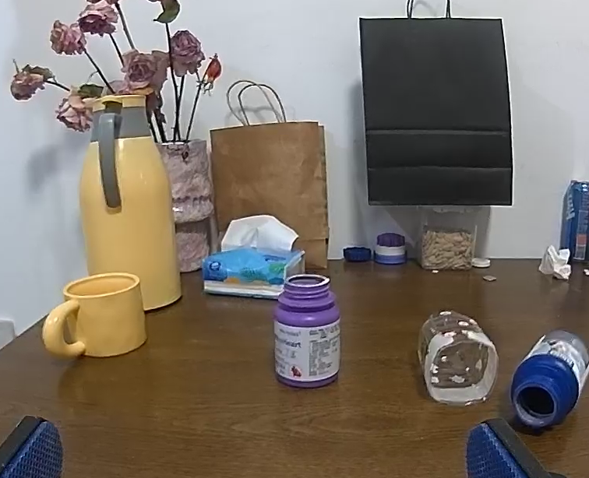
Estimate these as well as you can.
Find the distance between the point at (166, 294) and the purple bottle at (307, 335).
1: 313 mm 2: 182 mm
1
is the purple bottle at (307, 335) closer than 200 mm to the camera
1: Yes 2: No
2
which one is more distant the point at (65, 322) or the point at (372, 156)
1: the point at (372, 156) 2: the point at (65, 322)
1
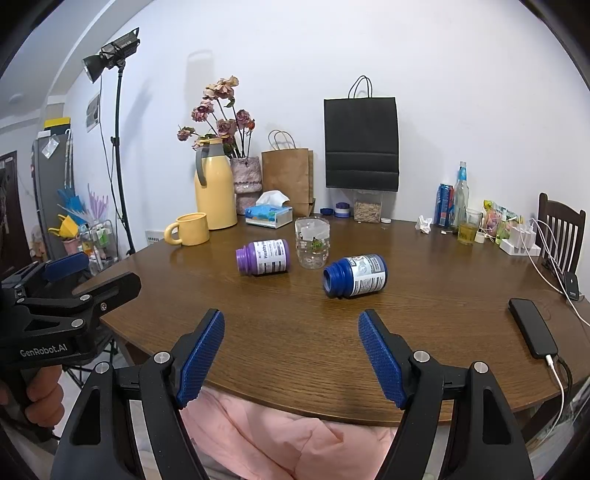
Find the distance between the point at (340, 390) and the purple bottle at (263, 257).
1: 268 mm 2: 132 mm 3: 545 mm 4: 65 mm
1
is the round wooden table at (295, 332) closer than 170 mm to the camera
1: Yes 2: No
2
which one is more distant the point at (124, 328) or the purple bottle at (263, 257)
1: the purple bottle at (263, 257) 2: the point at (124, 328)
1
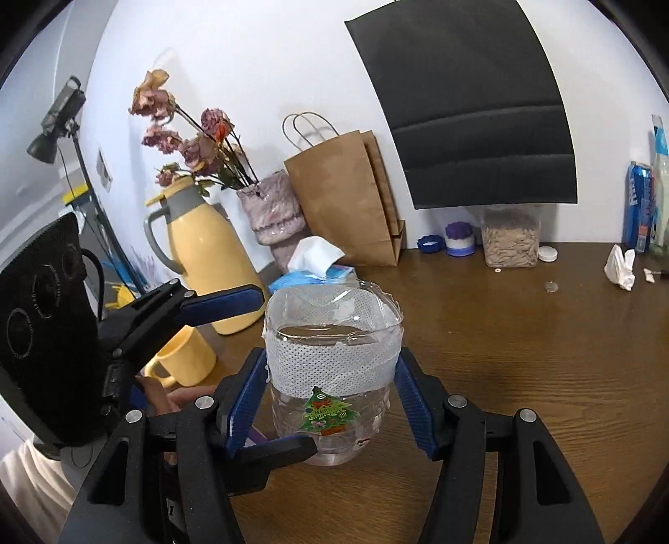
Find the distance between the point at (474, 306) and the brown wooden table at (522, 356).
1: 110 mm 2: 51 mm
1
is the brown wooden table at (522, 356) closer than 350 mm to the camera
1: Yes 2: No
1
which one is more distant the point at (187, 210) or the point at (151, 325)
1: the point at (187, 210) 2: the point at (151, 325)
1
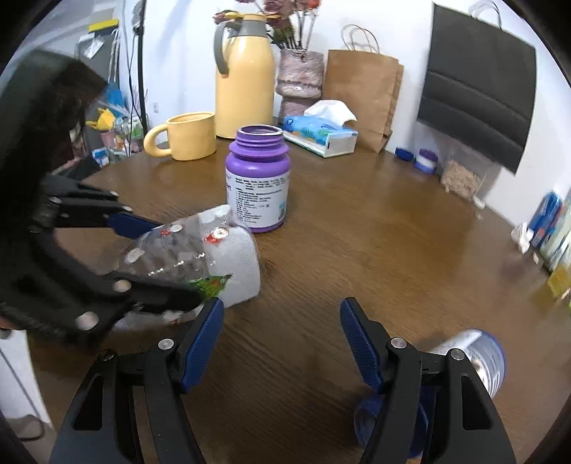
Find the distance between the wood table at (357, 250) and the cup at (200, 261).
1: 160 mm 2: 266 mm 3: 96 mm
1
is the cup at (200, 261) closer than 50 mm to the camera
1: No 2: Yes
1
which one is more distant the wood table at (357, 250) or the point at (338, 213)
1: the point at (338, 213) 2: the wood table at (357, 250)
1
